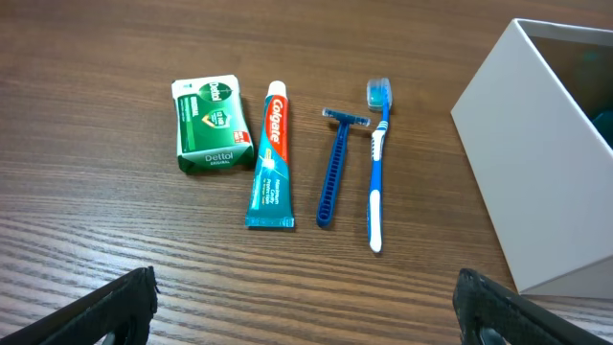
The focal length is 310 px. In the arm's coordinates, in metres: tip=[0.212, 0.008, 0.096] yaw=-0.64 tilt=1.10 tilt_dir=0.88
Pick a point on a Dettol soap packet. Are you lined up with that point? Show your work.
Dettol soap packet: pixel (209, 137)
Where the gripper would land if it went straight down: (284, 340)
Gap right in the picture ~ -0.065 m
Gap up in the picture ~ 0.131 m
Picture right, in the arm's axes = (cos(yaw), sin(yaw)) = (cos(-0.64), sin(-0.64)) = (0.802, -0.597)
Picture up, in the arm's axes = (-sin(yaw), cos(yaw)) = (0.597, 0.802)
Move = gap right * picture right + gap up * picture up = -0.065 * (0.802, -0.597) + 0.131 * (0.597, 0.802) = (0.026, 0.144) m
Target = tip + move = (0.212, 0.008) + (0.026, 0.144) = (0.238, 0.152) m
Length of the move = sqrt(0.026**2 + 0.144**2) = 0.146 m
Lined up (within 0.02 m)? 0.146 >= 0.02, so no
